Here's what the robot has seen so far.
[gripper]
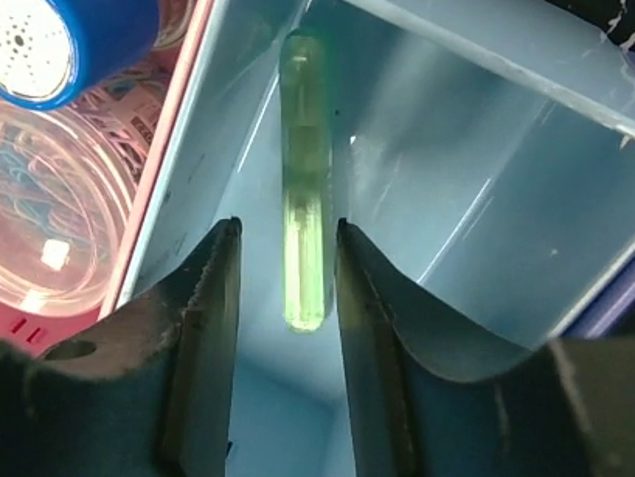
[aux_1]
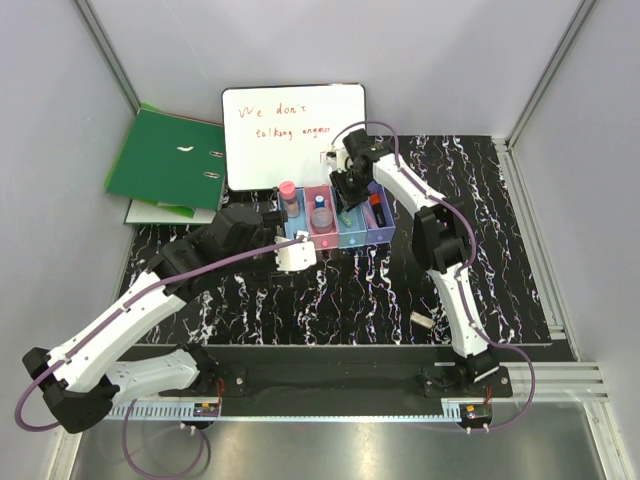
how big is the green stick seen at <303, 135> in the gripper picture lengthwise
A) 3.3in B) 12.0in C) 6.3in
A)
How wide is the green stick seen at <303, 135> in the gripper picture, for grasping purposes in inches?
0.5in
